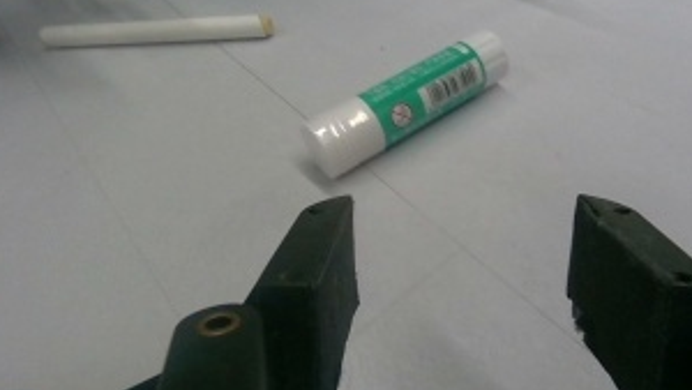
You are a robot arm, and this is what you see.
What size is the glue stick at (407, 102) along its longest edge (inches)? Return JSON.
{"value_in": 3.8}
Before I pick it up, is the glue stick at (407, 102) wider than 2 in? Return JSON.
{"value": false}
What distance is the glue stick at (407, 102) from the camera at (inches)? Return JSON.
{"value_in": 8.1}
